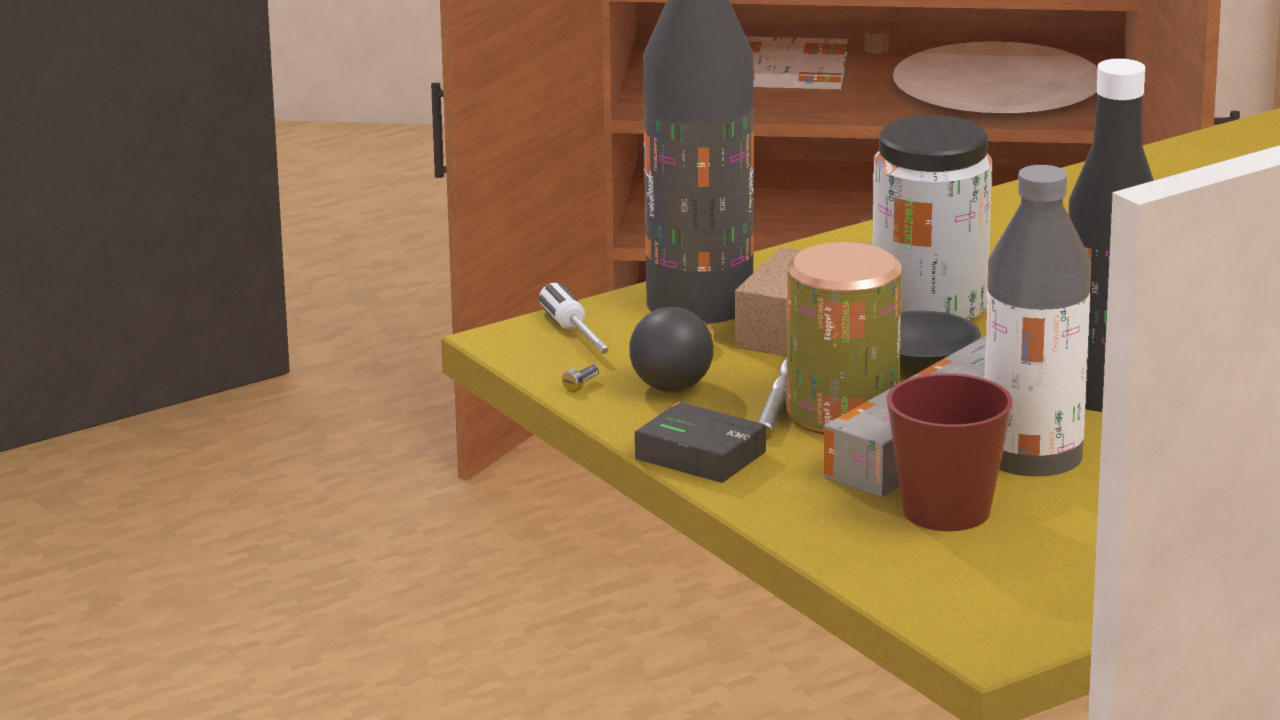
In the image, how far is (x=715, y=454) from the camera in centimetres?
222.9

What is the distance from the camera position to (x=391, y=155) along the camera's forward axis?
516.1cm

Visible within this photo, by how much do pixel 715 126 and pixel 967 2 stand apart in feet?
5.985

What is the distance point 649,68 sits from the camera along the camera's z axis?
7.894 ft

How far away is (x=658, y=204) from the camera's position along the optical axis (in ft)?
8.003

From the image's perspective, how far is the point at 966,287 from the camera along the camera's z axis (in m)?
2.437

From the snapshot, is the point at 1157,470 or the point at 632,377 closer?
the point at 1157,470

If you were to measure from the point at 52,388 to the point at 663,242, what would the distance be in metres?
1.971

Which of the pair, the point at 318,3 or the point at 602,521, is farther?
the point at 318,3

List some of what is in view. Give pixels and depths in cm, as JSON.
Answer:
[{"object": "bottle", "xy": [1040, 327], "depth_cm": 219.5}, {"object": "bowl", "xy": [932, 337], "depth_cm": 242.1}]

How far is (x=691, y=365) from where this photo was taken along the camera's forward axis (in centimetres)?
233.3

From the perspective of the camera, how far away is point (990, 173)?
95.50 inches

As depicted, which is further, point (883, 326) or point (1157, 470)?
point (883, 326)

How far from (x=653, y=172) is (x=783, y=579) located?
400 mm

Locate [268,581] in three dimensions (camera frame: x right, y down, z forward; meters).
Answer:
(-0.418, 0.249, 3.957)

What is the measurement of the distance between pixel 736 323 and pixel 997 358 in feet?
0.837

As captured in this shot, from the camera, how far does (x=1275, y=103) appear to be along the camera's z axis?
16.471 ft

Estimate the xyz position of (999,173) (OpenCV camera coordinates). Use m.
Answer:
(0.466, -0.242, 4.563)
